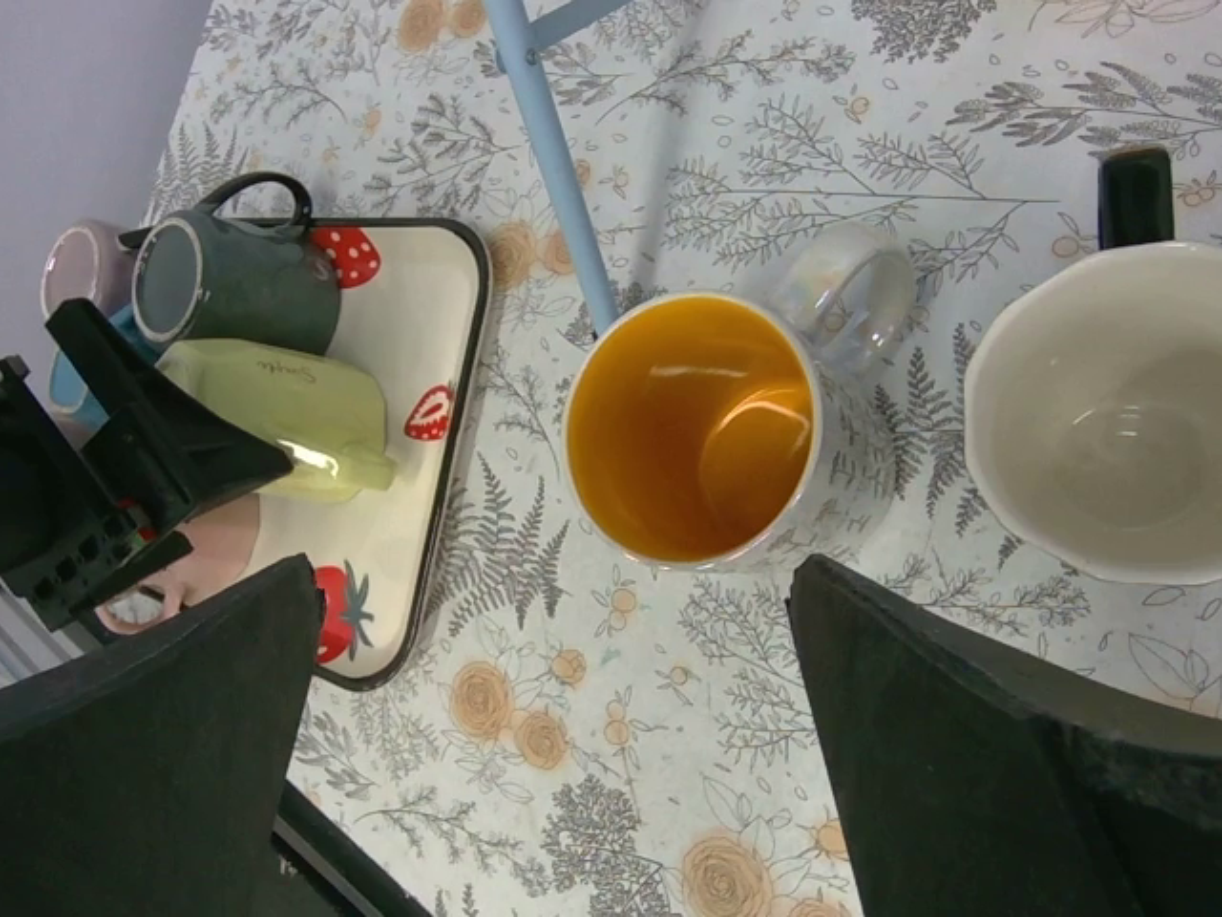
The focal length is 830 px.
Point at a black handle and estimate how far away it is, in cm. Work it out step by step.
Position in the image: (1137, 176)
Edges: (1131, 150), (1137, 244)
Span in the image = √((1137 − 1131)² + (244 − 150)²) = 94 px
True span ≈ 2.5 cm
Distance = focal length × true span / span in the image = 830 × 2.5 / 94 = 22.1 cm
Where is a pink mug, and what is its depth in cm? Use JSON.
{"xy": [220, 533], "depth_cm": 51.2}
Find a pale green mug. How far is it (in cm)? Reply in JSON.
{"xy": [298, 400], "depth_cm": 43.5}
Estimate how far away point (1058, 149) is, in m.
0.314
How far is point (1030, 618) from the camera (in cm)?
30.1
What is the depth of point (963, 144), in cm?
33.3
